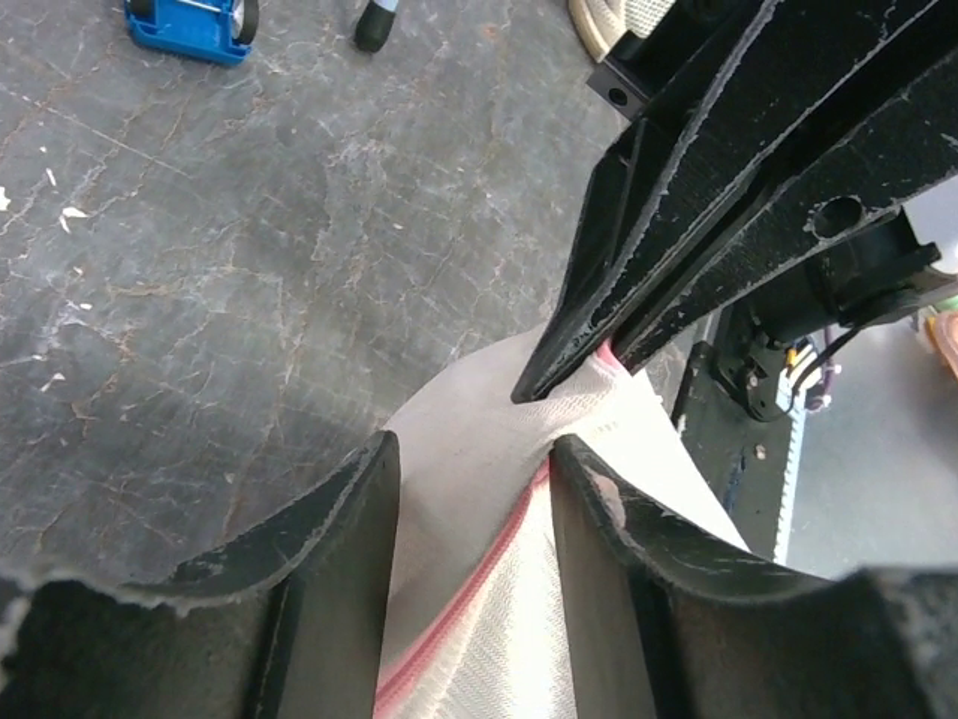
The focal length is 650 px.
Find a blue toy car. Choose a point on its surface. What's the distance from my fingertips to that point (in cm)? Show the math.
Where the fingertips would meet: pixel (473, 442), depth ≈ 14.9 cm
Blue toy car: pixel (199, 29), depth ≈ 31.7 cm
Ahead = object depth − fingertip depth = 31.7 − 14.9 = 16.8 cm
Right of the fingertips ≈ -13.7 cm
Down from the fingertips ≈ -18.3 cm
Total distance = √(ahead² + right² + down²) = √(16.8² + (-13.7)² + (-18.3)²) = 28.4 cm
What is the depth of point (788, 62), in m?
0.116
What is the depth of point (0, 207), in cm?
25.3
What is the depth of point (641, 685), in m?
0.065
